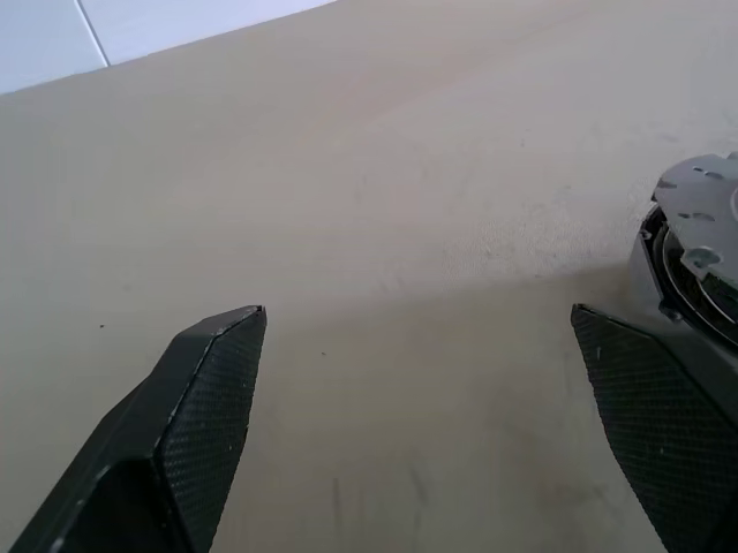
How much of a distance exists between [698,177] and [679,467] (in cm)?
11.1

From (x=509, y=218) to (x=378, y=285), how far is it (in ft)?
0.226

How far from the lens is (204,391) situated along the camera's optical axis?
0.068 m

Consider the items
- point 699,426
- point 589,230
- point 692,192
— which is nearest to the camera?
point 699,426

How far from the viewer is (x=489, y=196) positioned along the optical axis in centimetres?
21.5

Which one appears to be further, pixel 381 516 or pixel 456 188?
pixel 456 188

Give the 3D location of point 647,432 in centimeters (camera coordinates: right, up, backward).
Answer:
(4.6, -2.5, -7.4)

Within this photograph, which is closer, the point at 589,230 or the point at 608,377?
the point at 608,377

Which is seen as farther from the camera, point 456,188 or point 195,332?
point 456,188

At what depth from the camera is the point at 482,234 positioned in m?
0.195

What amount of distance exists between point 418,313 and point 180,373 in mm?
108

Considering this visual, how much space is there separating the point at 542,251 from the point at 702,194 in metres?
0.059

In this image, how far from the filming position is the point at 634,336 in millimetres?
78

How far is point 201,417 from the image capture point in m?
0.066

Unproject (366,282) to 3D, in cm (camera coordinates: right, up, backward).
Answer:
(-0.2, -0.1, -18.1)

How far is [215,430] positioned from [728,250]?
0.127m

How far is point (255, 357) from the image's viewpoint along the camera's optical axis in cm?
9.6

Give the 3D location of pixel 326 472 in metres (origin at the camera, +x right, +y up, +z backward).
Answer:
(-0.012, -0.052, -0.120)

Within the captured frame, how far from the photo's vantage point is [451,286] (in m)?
0.174

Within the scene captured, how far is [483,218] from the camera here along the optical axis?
0.203m

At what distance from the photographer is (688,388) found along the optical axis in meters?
0.064

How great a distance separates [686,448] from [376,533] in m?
0.073

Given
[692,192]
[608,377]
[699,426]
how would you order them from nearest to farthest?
[699,426], [608,377], [692,192]
